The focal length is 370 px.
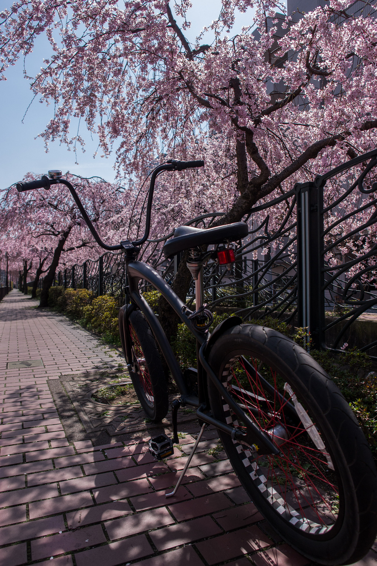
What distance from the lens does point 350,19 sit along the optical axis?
5008 mm

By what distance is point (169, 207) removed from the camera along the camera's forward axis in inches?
468

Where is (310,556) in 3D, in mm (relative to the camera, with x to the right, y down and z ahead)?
(443, 991, 1361)

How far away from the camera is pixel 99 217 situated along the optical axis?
18.4 meters

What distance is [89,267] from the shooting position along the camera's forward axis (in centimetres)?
1386

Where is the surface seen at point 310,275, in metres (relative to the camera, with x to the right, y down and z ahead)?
(0.98, -0.06, 3.03)

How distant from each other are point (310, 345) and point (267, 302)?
0.72 metres

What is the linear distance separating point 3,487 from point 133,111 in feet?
19.5

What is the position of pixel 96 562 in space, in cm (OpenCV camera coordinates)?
(-36, 109, 147)

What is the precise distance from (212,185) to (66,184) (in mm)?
7486

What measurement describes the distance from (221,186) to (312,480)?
7124 mm

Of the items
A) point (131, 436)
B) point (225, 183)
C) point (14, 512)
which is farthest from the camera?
point (225, 183)

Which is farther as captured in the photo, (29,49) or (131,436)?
(29,49)

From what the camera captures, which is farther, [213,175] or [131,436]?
[213,175]

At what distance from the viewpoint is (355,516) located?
1.14 metres

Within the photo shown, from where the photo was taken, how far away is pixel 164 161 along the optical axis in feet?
22.7

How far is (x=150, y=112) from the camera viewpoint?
19.3ft

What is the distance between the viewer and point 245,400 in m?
1.77

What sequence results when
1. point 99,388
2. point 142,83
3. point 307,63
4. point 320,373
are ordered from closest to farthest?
point 320,373 < point 99,388 < point 307,63 < point 142,83

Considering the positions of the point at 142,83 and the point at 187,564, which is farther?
the point at 142,83

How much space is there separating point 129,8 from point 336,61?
10.2ft

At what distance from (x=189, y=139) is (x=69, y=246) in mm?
16023

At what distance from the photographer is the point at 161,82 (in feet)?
17.9
